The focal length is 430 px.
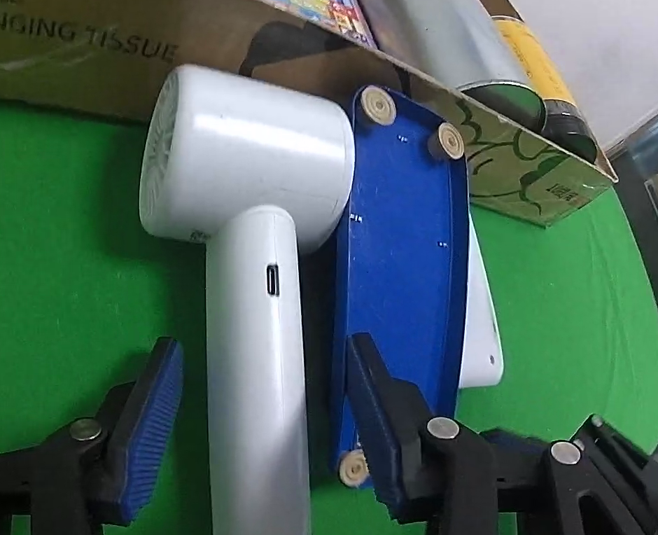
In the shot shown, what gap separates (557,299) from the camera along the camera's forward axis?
308 mm

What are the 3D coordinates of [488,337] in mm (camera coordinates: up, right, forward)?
(-33, 75, 191)

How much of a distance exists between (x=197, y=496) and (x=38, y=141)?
5.28 inches

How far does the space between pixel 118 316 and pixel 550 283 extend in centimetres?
30.3

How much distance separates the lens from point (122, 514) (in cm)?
6.3

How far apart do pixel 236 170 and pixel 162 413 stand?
0.066 meters

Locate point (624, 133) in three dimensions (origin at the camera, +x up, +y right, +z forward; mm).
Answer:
(730, 1807, 2052)

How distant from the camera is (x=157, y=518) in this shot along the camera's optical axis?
0.353 feet

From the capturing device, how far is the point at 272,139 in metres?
0.116

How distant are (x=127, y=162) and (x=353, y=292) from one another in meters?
0.094

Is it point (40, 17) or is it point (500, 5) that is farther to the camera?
point (500, 5)

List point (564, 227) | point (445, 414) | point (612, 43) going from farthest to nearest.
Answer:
1. point (612, 43)
2. point (564, 227)
3. point (445, 414)

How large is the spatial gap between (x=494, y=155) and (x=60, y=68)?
0.205 meters

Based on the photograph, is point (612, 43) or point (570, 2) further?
point (612, 43)

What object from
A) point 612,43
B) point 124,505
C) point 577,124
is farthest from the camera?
point 612,43

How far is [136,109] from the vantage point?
0.464ft

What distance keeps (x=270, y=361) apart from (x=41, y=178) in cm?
10.0

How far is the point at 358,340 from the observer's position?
0.384ft

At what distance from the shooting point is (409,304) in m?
0.151

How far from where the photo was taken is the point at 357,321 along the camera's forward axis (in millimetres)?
137

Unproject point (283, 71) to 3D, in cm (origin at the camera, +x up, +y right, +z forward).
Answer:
(6.8, -1.4, 13.8)

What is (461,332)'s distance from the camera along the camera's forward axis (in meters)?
0.157
